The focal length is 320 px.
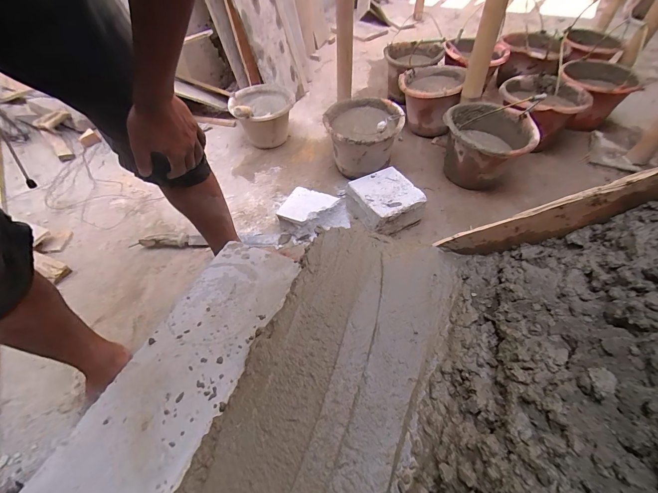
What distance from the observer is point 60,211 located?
111.7cm

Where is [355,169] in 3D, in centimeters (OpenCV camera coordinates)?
(9.5, -27.8, 117.2)

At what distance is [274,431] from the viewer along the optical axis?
1.506ft

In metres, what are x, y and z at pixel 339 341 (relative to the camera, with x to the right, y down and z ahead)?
(0.017, 0.158, 0.540)

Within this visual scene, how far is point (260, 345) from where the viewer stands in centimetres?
54.2

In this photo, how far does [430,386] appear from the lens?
48.5cm

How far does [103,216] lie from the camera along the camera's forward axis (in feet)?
3.631

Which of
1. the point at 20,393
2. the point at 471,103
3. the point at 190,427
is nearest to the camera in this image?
the point at 190,427

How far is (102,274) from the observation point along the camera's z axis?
37.17 inches

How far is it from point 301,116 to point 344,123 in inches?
18.54

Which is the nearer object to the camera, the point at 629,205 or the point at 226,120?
the point at 629,205

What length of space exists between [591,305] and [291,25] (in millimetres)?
1791

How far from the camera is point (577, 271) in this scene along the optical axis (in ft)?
1.587

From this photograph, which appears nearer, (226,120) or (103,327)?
(103,327)

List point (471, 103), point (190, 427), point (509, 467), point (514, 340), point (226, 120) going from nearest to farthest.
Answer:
1. point (509, 467)
2. point (514, 340)
3. point (190, 427)
4. point (471, 103)
5. point (226, 120)

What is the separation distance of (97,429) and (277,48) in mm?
1577

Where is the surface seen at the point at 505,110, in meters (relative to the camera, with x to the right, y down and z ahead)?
(0.696, -0.535, 1.276)

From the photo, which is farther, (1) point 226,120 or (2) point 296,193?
(1) point 226,120

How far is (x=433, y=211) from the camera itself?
1.111 m

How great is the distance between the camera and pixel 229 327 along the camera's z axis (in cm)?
61.6

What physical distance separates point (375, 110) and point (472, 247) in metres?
0.778

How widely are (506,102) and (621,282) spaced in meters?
1.105

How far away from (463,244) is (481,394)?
30.7 cm
